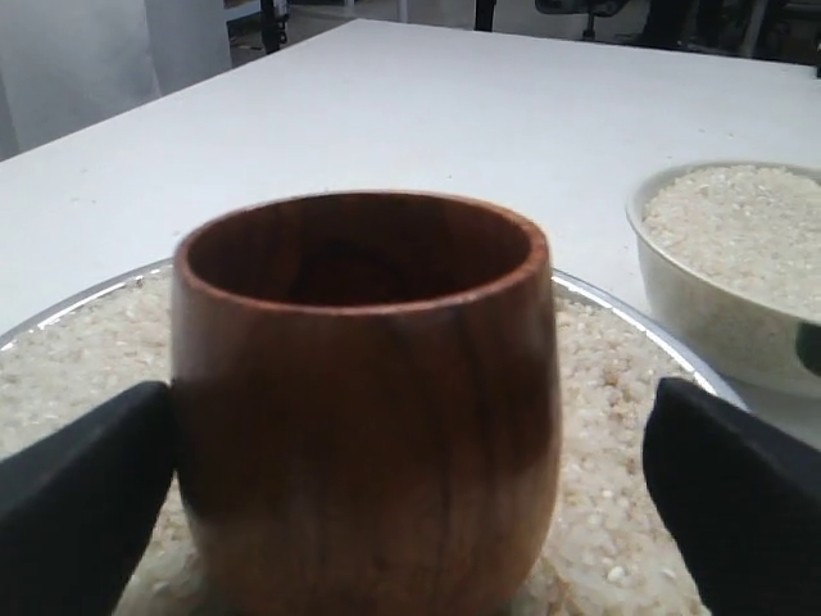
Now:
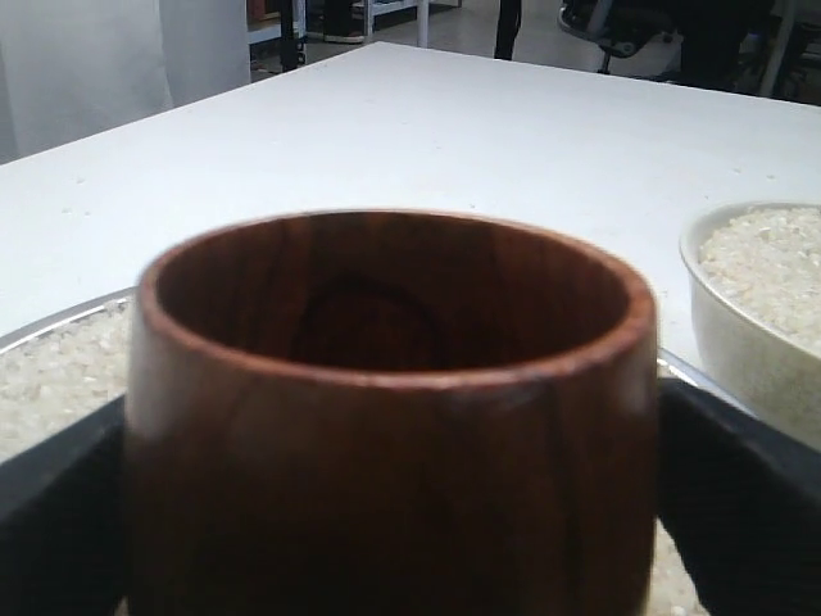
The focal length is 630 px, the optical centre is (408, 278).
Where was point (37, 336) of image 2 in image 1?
[72, 310]
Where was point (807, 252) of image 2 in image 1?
[741, 204]
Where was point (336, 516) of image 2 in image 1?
[323, 398]
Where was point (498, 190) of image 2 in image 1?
[475, 161]
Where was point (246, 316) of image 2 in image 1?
[252, 277]
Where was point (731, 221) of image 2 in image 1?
[676, 180]
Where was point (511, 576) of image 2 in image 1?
[443, 434]
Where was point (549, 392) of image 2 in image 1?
[461, 309]
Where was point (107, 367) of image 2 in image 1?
[134, 333]
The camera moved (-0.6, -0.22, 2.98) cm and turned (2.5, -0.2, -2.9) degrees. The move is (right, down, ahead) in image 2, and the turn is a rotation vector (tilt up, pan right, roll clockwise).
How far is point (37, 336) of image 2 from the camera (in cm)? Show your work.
Same point in image 1: (72, 310)
Lens distortion: small
With the camera's turn undone = (72, 310) rotated by (-2.5, 0.2, 2.9) degrees = (72, 321)
Parallax in x = 72 − 37 = 35 px
Pixels from centre = 72 − 408 = -336 px
Depth = (focal length × move right − pixels from centre × move ahead) ÷ parallax = (630 × (-0.6) − (-336) × 2.98) ÷ 35 = (-378 − (-1001.28)) ÷ 35 = 623.28 ÷ 35 = 17.8 cm
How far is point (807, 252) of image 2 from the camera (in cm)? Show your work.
Same point in image 1: (741, 204)
Lens distortion: small
With the camera's turn undone = (741, 204) rotated by (-2.5, 0.2, 2.9) degrees = (745, 249)
Parallax in x = 745 − 807 = -62 px
Pixels from centre = 745 − 408 = 337 px
Depth = (focal length × move right − pixels from centre × move ahead) ÷ parallax = (630 × (-0.6) − 337 × 2.98) ÷ (-62) = (-378 − 1004.26) ÷ (-62) = -1382.26 ÷ (-62) = 22.3 cm
